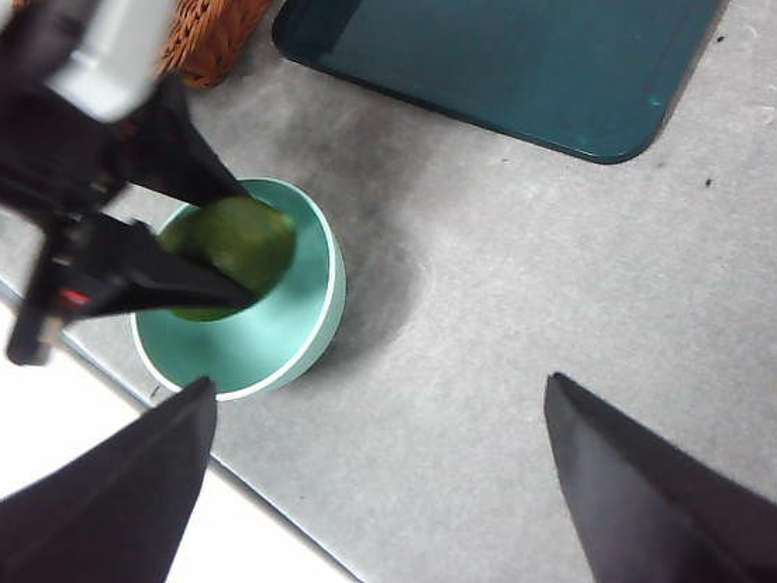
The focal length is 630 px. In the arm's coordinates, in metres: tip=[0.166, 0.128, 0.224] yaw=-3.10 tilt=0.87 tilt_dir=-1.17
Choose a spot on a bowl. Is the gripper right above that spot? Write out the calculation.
Bowl: pixel (300, 316)
Where the gripper would land: (545, 480)
Error right in the image ≈ -0.125 m
Error up in the image ≈ 0.088 m
Image right, in the arm's axes = (cos(yaw), sin(yaw)) = (cos(-3.10), sin(-3.10)) = (-0.999, -0.042)
Image up, in the arm's axes = (-sin(yaw), cos(yaw)) = (0.042, -0.999)
Move = error right × image right + error up × image up = -0.125 × (-0.999, -0.042) + 0.088 × (0.042, -0.999) = (0.129, -0.083) m
Target = tip + move = (0.166, 0.128) + (0.129, -0.083) = (0.295, 0.045) m
Distance to move = √(0.129² + (-0.083)²) = 0.153 m
Lined up (within 0.02 m)? 0.153 ≥ 0.02, so no
